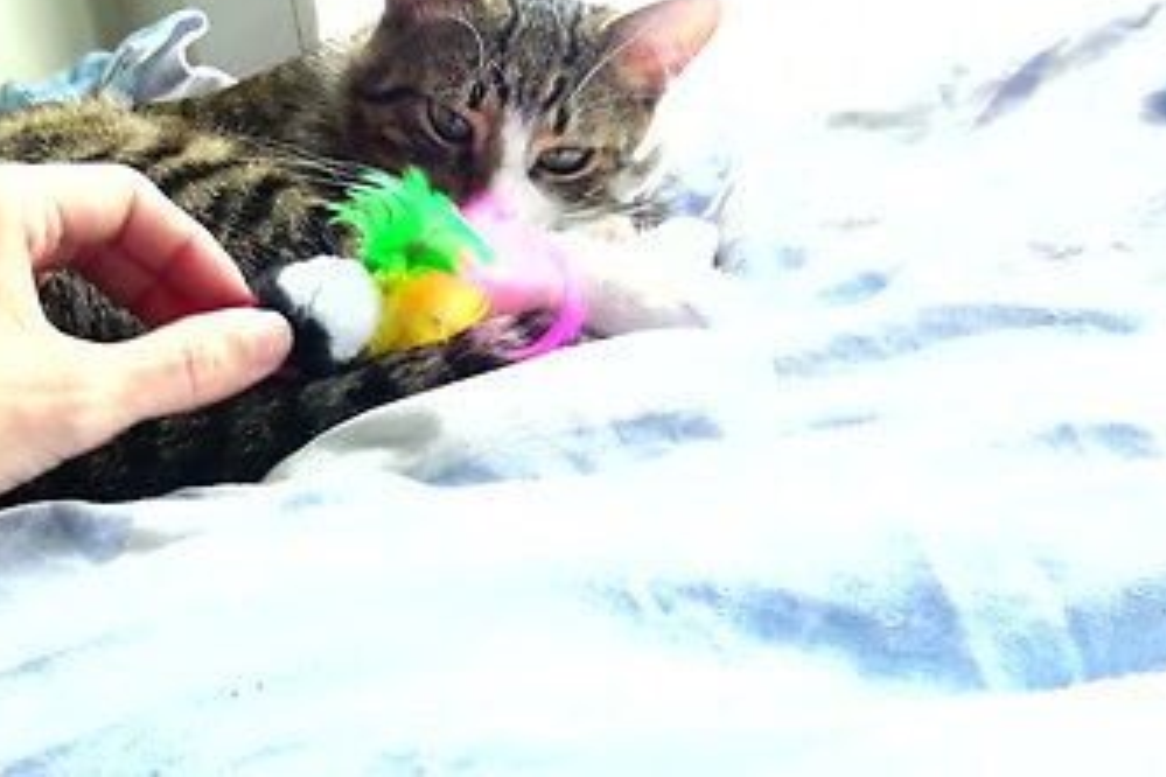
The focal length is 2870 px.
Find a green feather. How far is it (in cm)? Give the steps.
Position in the image: (407, 225)
Endpoints: (334, 204), (488, 257)
Span in the image = √((488 − 334)² + (257 − 204)²) = 163 px
True span ≈ 4.8 cm
Depth = focal length × true span ÷ span in the image = 2870 × 4.8 ÷ 163 = 84.5 cm
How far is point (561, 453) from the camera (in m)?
0.703
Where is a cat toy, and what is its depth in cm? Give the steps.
Position in the image: (421, 278)
Endpoints: (257, 292), (565, 260)
Span in the image = √((565 − 257)² + (292 − 260)²) = 310 px
True span ≈ 8.9 cm
Depth = focal length × true span ÷ span in the image = 2870 × 8.9 ÷ 310 = 82.4 cm
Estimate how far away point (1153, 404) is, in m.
0.673
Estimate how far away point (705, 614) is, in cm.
61.0
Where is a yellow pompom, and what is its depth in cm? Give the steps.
Position in the image: (425, 309)
Endpoints: (376, 330), (484, 295)
Span in the image = √((484 − 376)² + (330 − 295)²) = 114 px
True span ≈ 3.2 cm
Depth = focal length × true span ÷ span in the image = 2870 × 3.2 ÷ 114 = 80.6 cm
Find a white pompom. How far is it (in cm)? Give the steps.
Position in the image: (334, 302)
Endpoints: (302, 264), (369, 341)
Span in the image = √((369 − 302)² + (341 − 264)²) = 102 px
True span ≈ 2.8 cm
Depth = focal length × true span ÷ span in the image = 2870 × 2.8 ÷ 102 = 78.8 cm
